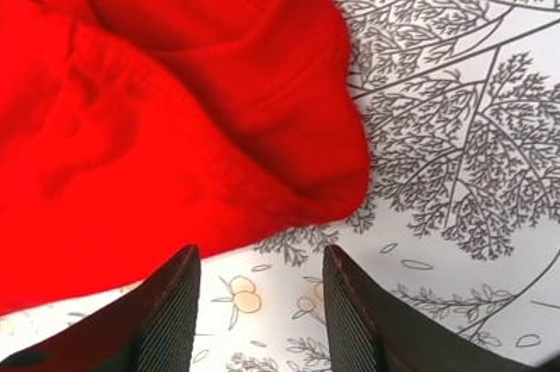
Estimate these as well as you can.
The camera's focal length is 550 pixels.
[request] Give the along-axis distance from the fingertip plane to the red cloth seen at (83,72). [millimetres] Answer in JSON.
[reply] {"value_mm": 50}
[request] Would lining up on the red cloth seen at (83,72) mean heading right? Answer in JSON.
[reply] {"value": false}
